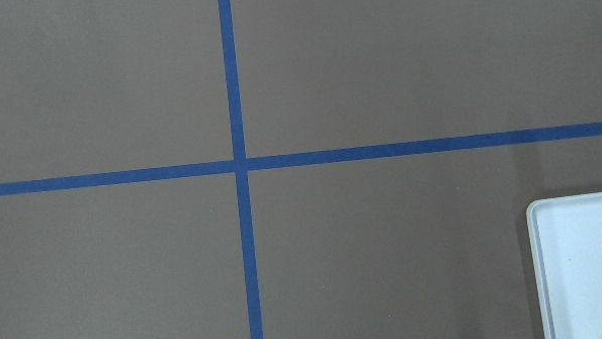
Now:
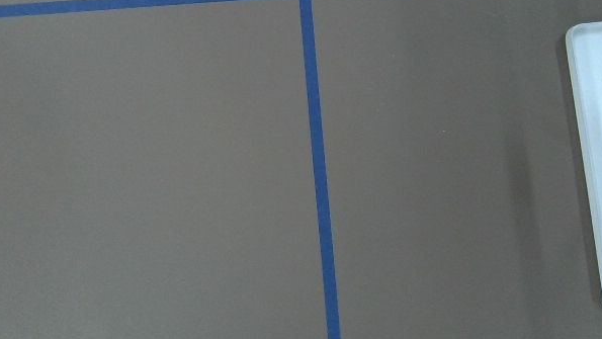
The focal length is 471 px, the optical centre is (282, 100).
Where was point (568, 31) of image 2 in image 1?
[529, 207]
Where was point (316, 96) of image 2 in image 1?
[253, 278]
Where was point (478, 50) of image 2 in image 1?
[426, 227]
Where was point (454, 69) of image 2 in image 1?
[400, 248]
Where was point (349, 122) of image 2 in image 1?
[288, 306]
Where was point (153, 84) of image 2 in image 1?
[94, 265]
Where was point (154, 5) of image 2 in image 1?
[93, 185]
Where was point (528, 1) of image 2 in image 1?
[483, 171]
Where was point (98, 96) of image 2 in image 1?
[44, 277]
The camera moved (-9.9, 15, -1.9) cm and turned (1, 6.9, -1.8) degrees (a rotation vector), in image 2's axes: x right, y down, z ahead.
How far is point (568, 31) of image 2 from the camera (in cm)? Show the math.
In image 1: (529, 207)
Lens distortion: small
Without the rotation = (529, 207) rotated by (-1, -6.9, 1.8) degrees = (458, 216)
Shift in y = 216 - 31 = 185 px
Pixels from centre = 216 - 100 = 116 px
Depth = (focal length × move down - pixels from centre × move ahead) / shift = (471 × 15 - 116 × (-1.9)) / 185 = (7065 - (-220.4)) / 185 = 7285.4 / 185 = 39.4 cm
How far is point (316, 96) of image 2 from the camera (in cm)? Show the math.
In image 1: (253, 278)
Lens distortion: small
Without the rotation = (253, 278) rotated by (-1, -6.9, 1.8) degrees = (189, 288)
Shift in y = 288 - 96 = 192 px
Pixels from centre = 288 - 100 = 188 px
Depth = (focal length × move down - pixels from centre × move ahead) / shift = (471 × 15 - 188 × (-1.9)) / 192 = (7065 - (-357.2)) / 192 = 7422.2 / 192 = 38.7 cm
